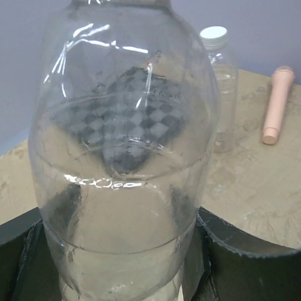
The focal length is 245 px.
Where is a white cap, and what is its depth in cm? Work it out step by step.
Position in the image: (214, 35)
Edges: (201, 40), (227, 36)
Size in pixels = sqrt((227 - 201)^2 + (40 - 36)^2) = 26 px
Real size: about 3.6 cm
Depth = focal length * real size / size in pixels = 245 * 3.6 / 26 = 33.9 cm
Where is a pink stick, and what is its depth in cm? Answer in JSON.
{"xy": [278, 103], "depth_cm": 51.3}
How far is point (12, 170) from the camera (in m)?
0.581
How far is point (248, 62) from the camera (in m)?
0.670
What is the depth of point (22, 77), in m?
0.613
